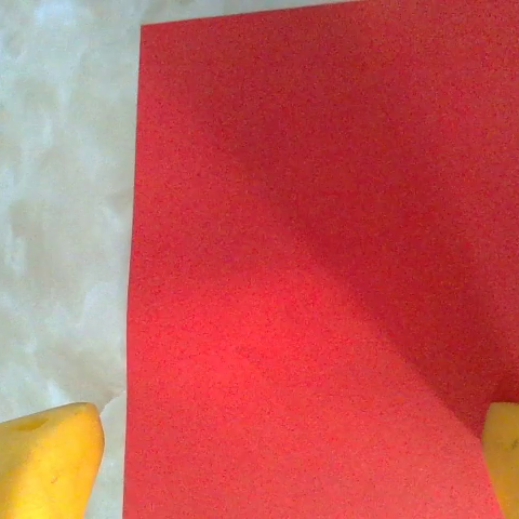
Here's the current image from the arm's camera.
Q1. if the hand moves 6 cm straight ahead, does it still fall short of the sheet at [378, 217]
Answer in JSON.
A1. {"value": false}

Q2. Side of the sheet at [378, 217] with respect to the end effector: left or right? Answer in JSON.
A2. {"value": "right"}

